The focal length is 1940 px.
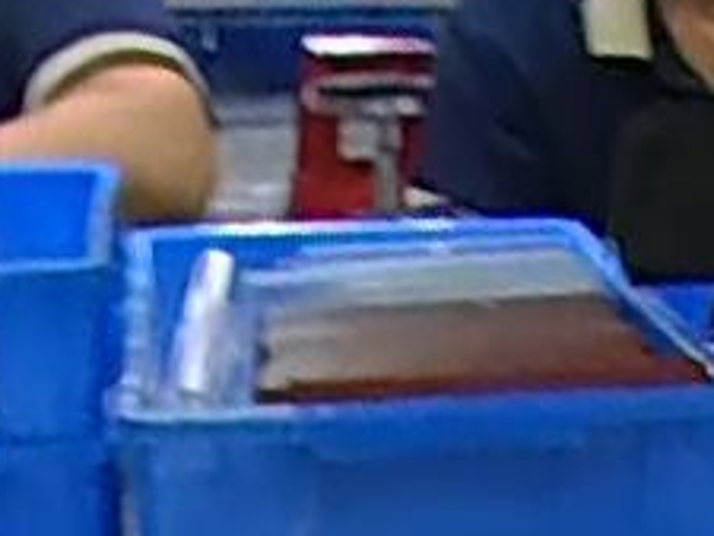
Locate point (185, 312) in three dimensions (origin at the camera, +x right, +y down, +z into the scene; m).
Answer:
(-0.070, 0.019, 0.811)

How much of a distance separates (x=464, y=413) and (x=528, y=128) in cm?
65.8

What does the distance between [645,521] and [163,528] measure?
0.517ft

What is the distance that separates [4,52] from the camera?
3.871 ft

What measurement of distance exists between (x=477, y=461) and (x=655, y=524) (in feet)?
0.230

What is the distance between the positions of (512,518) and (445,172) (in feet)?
2.245

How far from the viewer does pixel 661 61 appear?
1.202 metres

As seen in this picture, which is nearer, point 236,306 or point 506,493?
point 506,493

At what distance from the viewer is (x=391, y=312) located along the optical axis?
741 mm

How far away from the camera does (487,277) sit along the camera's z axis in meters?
0.756

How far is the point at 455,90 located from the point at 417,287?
48.6 cm

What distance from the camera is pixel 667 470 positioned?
2.021 feet

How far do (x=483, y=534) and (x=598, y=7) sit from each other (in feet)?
2.072

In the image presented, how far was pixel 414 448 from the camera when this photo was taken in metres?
0.597

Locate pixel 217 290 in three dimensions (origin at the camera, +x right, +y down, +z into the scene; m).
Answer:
(-0.056, 0.009, 0.801)

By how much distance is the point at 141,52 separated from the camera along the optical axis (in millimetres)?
1081

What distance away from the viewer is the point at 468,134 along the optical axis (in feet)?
4.110

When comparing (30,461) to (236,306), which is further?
(236,306)

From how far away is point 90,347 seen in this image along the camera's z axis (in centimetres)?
64.7

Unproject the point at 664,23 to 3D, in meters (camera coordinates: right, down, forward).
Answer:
(0.188, -0.150, 1.184)
